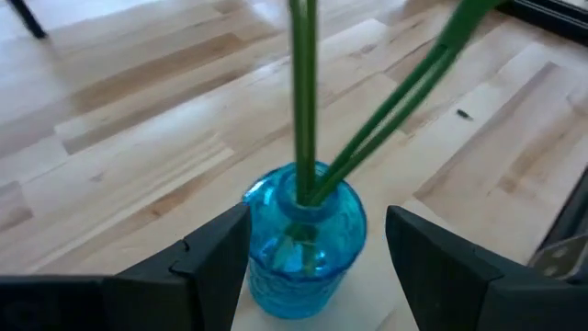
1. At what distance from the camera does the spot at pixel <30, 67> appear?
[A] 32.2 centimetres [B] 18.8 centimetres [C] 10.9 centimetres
[A] 32.2 centimetres
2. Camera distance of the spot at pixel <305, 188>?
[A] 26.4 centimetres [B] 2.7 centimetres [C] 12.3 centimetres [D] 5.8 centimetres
[C] 12.3 centimetres
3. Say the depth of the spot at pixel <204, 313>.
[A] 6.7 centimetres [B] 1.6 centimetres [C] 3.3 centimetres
[A] 6.7 centimetres
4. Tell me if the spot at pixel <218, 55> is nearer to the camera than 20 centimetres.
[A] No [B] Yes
[A] No
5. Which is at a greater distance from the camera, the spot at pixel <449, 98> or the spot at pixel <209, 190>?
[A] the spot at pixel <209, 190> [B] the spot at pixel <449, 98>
[B] the spot at pixel <449, 98>
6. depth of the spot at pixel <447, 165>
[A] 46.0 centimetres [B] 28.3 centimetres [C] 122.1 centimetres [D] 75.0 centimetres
[B] 28.3 centimetres
